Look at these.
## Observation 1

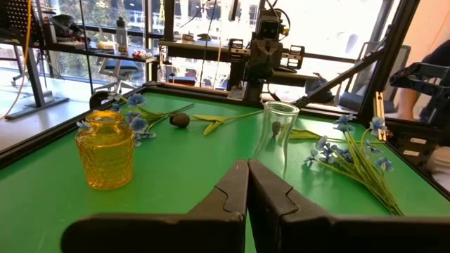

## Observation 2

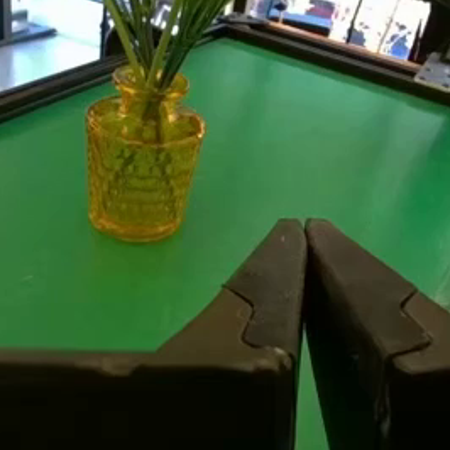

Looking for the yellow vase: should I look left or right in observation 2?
left

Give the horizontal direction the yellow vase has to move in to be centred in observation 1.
right

